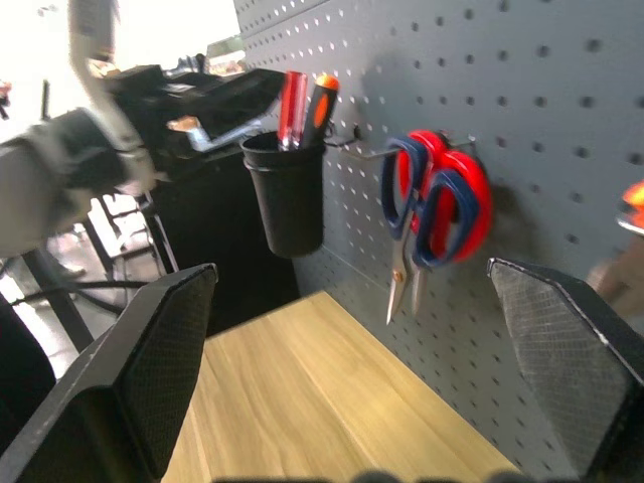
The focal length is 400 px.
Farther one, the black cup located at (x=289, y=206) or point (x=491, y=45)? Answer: Between the black cup located at (x=289, y=206) and point (x=491, y=45), the greater distance from the camera belongs to the black cup located at (x=289, y=206).
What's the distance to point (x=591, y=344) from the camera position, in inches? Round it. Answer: The z-distance from the camera to point (x=591, y=344) is 3 inches.
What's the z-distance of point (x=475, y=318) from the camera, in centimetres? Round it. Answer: The depth of point (x=475, y=318) is 31 centimetres.
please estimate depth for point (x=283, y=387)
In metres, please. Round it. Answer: Point (x=283, y=387) appears at a camera distance of 0.46 metres.
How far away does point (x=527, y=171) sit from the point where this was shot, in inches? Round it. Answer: Point (x=527, y=171) lies at roughly 9 inches from the camera.
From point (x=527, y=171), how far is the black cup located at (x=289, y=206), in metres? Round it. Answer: The distance from point (x=527, y=171) to the black cup located at (x=289, y=206) is 0.21 metres.
